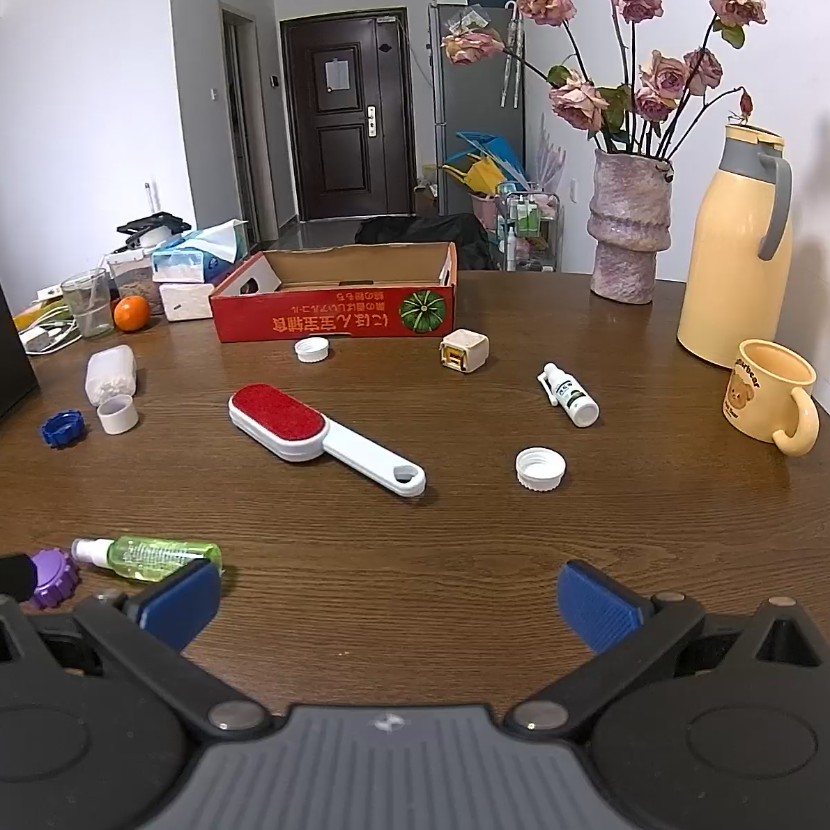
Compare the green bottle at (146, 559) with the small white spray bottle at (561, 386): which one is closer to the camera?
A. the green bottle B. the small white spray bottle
A
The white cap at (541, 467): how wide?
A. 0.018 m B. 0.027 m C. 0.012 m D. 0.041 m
D
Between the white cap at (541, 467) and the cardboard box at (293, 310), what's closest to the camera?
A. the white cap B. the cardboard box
A
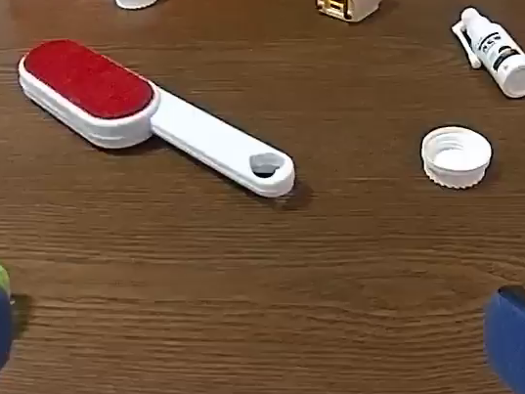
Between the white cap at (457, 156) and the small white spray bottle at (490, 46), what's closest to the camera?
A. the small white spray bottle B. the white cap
B
